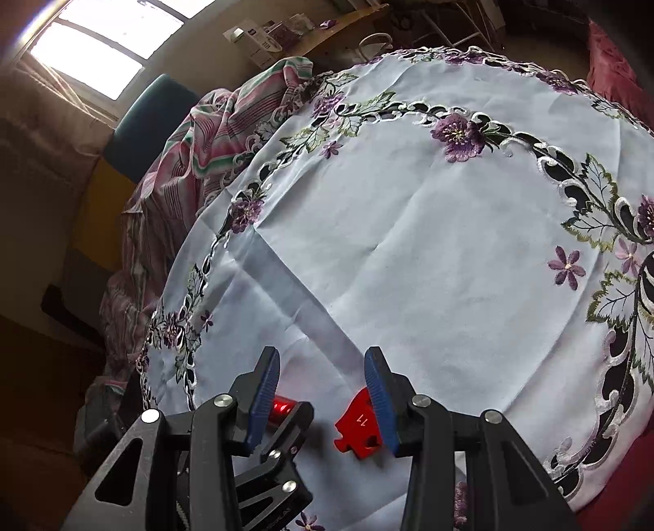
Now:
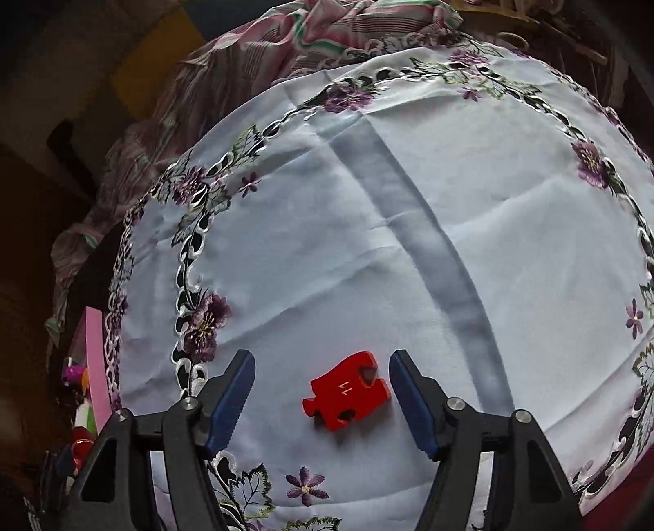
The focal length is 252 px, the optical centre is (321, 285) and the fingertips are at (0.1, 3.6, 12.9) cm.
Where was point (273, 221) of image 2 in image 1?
[231, 344]
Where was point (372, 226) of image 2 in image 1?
[285, 326]
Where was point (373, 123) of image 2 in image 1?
[263, 235]
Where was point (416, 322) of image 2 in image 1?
[330, 390]
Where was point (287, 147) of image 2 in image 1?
[219, 280]
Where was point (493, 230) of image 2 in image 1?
[368, 286]
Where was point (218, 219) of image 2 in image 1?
[198, 354]
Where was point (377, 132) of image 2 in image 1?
[267, 243]
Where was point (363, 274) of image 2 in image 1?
[288, 367]
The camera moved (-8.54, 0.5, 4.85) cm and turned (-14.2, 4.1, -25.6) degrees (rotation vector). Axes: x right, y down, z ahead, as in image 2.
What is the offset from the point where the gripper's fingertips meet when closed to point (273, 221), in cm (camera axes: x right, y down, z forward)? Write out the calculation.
Same point in image 1: (231, 344)
Lens distortion: too large to triangulate
Depth by eye ≈ 21.0 cm
Right of the camera ≈ -4.1 cm
Down from the camera ≈ -5.6 cm
Offset = (right, down, depth) - fingertips = (-4.1, -5.6, 21.0) - (0.1, 3.6, 12.9) = (-4.2, -9.2, 8.1) cm
Between the fingers? no
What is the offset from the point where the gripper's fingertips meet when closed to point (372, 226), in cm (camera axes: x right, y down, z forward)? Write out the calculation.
Same point in image 1: (285, 326)
Lens distortion: small
With the camera's turn undone = (285, 326) rotated by (14.2, -4.1, 25.6) degrees = (266, 241)
Parallax in x = 266 - 372 = -106 px
Pixels from centre = 266 - 321 = -55 px
Depth = (focal length × move right - pixels from centre × move ahead) / parallax = (252 × (-8.54) - (-55) × 4.85) / (-106) = (-2152.08 - (-266.75)) / (-106) = -1885.33 / (-106) = 17.8 cm
Right of the camera ≈ 3.7 cm
Down from the camera ≈ -4.3 cm
Offset = (right, down, depth) - fingertips = (3.7, -4.3, 17.8) - (0.1, 3.6, 12.9) = (3.6, -7.9, 4.9) cm
Between the fingers? no
